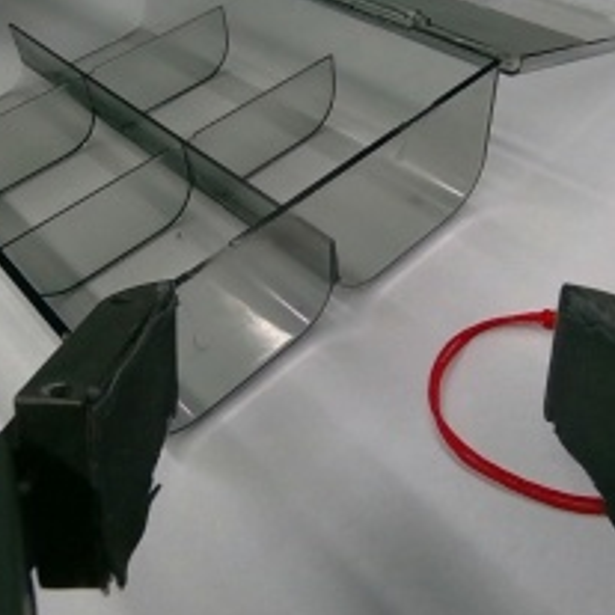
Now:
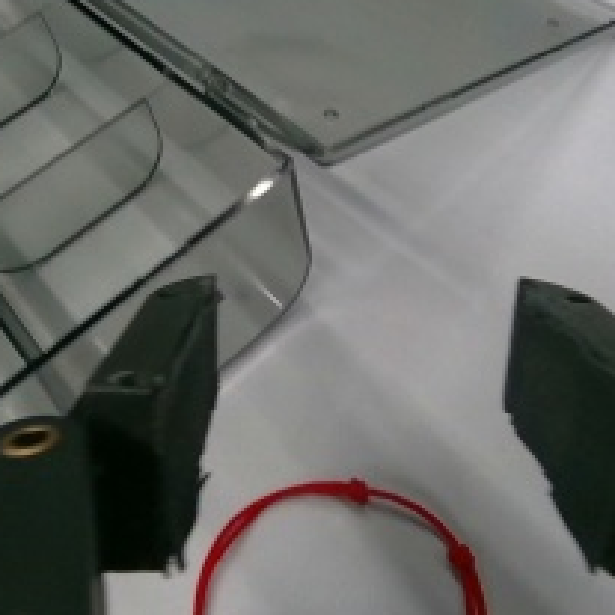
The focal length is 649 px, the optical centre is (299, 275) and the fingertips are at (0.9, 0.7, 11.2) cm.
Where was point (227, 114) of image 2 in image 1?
[430, 39]
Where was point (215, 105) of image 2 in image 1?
[421, 32]
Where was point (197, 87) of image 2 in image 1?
[404, 23]
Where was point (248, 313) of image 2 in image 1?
[422, 211]
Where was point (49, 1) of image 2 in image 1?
out of view
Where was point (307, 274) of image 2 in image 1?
[479, 175]
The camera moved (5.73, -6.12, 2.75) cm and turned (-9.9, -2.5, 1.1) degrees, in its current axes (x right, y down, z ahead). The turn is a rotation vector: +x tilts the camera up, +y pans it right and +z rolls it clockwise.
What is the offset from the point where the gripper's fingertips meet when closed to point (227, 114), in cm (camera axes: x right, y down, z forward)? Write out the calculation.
Same point in image 1: (430, 39)
Lens distortion: small
Corrected for the turn = (430, 39) rotated by (9.9, 2.5, -1.1) degrees = (466, -104)
Disparity in x = 466 - 227 = 239 px
Pixels from centre = 466 - 299 = 167 px
Depth = (focal length · move right - pixels from centre · move ahead) / disparity = (649 · 5.73 - 167 · 2.75) / 239 = (3718.77 - 459.25) / 239 = 3259.52 / 239 = 13.6 cm
Right of the camera = (x - centre x) · depth / focal length = (227 - 299) · 13.6 / 649 = -1.5 cm
Down from the camera = (y - centre y) · depth / focal length = (114 - 275) · 13.6 / 649 = -3.4 cm
Offset = (right, down, depth) - fingertips = (-1.5, -3.4, 13.6) - (0.9, 0.7, 11.2) = (-2.4, -4.1, 2.4) cm
Between the fingers? no
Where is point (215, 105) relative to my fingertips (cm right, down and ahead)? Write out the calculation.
Same point in image 1: (421, 32)
Lens distortion: small
Corrected for the turn = (421, 32) rotated by (9.9, 2.5, -1.1) degrees = (456, -112)
Disparity in x = 456 - 215 = 241 px
Pixels from centre = 456 - 299 = 157 px
Depth = (focal length · move right - pixels from centre · move ahead) / disparity = (649 · 5.73 - 157 · 2.75) / 241 = (3718.77 - 431.75) / 241 = 3287.02 / 241 = 13.6 cm
Right of the camera = (x - centre x) · depth / focal length = (215 - 299) · 13.6 / 649 = -1.8 cm
Down from the camera = (y - centre y) · depth / focal length = (105 - 275) · 13.6 / 649 = -3.6 cm
Offset = (right, down, depth) - fingertips = (-1.8, -3.6, 13.6) - (0.9, 0.7, 11.2) = (-2.7, -4.3, 2.4) cm
Between the fingers? no
